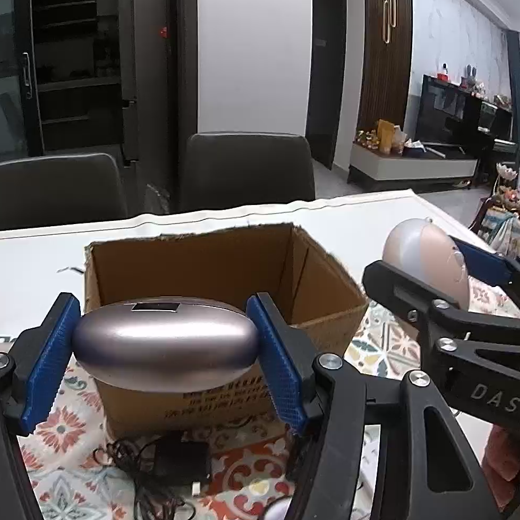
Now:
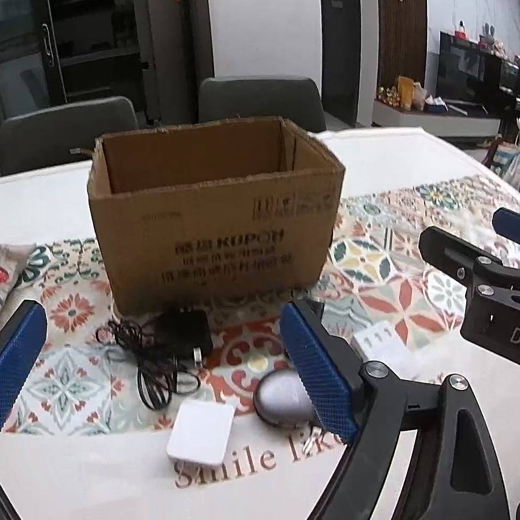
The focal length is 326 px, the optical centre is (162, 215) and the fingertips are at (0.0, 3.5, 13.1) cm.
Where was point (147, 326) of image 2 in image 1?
[145, 450]
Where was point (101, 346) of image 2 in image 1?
[97, 470]
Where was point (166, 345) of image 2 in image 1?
[166, 477]
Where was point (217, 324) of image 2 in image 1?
[218, 448]
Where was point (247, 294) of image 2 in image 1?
[249, 415]
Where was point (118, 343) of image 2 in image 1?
[115, 465]
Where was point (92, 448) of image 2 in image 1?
out of view
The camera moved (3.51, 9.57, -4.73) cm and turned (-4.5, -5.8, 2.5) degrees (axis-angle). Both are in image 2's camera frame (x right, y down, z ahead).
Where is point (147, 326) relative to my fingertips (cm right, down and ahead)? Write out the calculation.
In image 1: (145, 450)
Lens distortion: too large to triangulate
Depth by eye ≈ 32.5 cm
Right of the camera ≈ -1.6 cm
Down from the camera ≈ 11.6 cm
From the fingertips = (right, down, depth) - fingertips = (-1.6, 11.6, 32.5) - (0.0, 3.5, 13.1) = (-1.6, 8.1, 19.4) cm
If I closed now, would that point be between the fingertips? no
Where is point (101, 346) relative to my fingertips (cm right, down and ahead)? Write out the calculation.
In image 1: (97, 470)
Lens distortion: too large to triangulate
Depth by eye ≈ 31.0 cm
Right of the camera ≈ -6.3 cm
Down from the camera ≈ 13.4 cm
From the fingertips = (right, down, depth) - fingertips = (-6.3, 13.4, 31.0) - (0.0, 3.5, 13.1) = (-6.3, 9.9, 17.9) cm
If I closed now, would that point be between the fingertips? no
